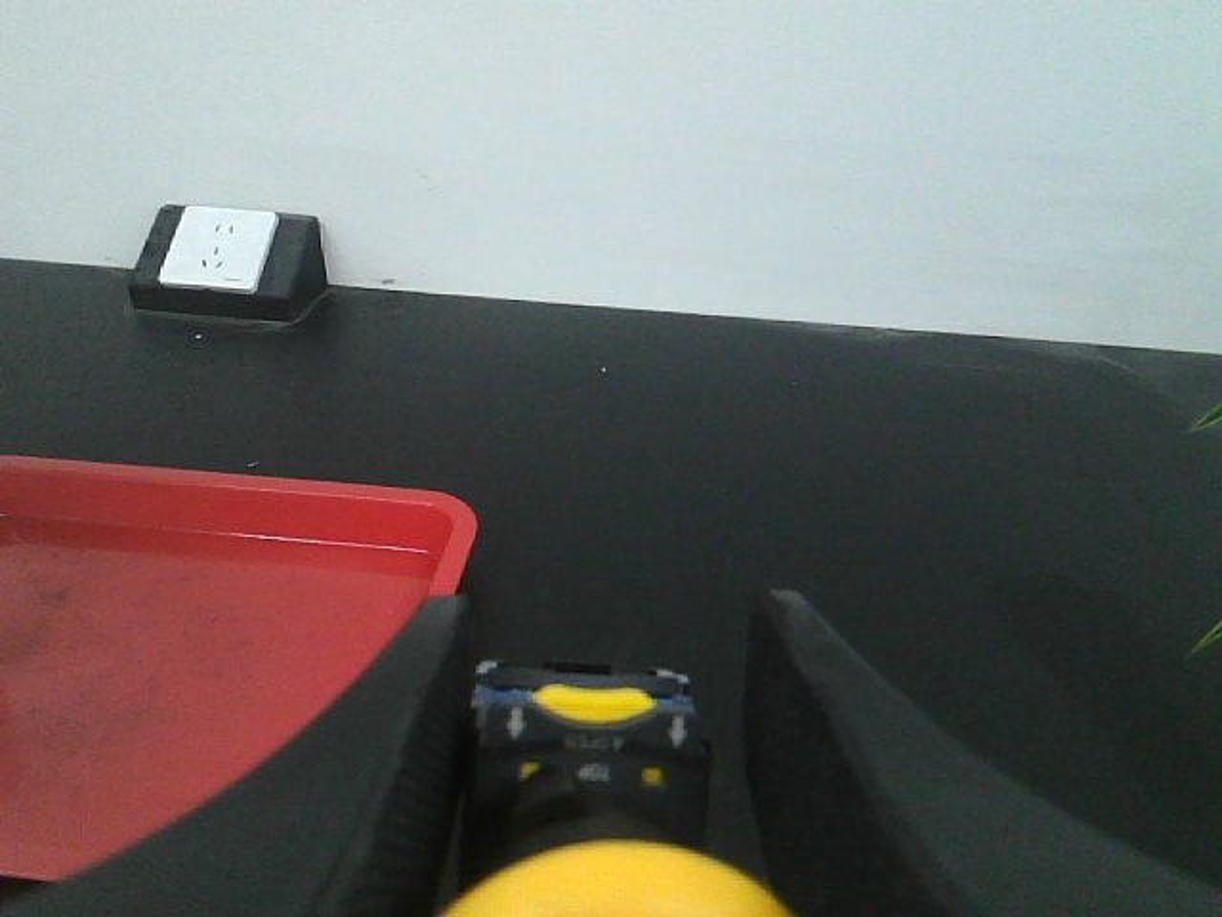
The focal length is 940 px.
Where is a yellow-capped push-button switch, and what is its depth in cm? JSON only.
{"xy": [587, 705], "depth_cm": 10.6}
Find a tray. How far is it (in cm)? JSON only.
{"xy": [188, 612], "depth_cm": 52.2}
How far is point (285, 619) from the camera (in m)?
0.52
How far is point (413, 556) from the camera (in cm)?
57.0
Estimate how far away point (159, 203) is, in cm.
89.7
